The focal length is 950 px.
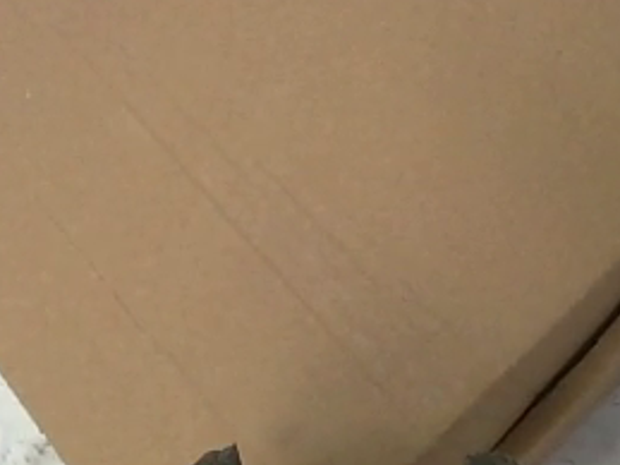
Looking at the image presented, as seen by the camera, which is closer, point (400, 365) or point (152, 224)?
point (400, 365)

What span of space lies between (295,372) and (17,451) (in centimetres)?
17.3

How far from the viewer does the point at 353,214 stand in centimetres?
17.0

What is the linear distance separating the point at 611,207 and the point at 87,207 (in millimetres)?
102

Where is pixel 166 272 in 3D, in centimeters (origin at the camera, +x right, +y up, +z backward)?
(-2.7, -0.8, -18.3)

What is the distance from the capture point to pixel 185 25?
19.5 centimetres

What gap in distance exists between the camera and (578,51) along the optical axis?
0.161 meters

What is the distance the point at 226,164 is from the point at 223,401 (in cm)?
4.5

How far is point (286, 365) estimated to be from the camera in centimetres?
16.7

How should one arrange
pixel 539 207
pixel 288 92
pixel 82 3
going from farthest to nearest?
pixel 82 3 → pixel 288 92 → pixel 539 207

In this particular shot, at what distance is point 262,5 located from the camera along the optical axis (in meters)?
0.189

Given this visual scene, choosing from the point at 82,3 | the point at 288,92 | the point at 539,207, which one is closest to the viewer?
the point at 539,207

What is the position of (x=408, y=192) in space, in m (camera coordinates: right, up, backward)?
(0.017, 0.007, -0.166)

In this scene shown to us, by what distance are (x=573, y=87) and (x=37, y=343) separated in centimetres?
11.4

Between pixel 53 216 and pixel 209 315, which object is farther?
pixel 53 216

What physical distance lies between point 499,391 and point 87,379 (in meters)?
0.081

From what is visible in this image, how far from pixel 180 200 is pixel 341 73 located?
3.9 cm

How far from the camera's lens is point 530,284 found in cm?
15.4

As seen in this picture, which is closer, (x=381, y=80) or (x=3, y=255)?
(x=381, y=80)

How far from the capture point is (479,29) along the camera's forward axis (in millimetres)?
169

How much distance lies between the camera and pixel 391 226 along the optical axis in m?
0.166

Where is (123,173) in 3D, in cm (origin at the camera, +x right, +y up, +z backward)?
(-3.6, 1.1, -19.2)

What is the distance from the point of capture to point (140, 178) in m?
0.190
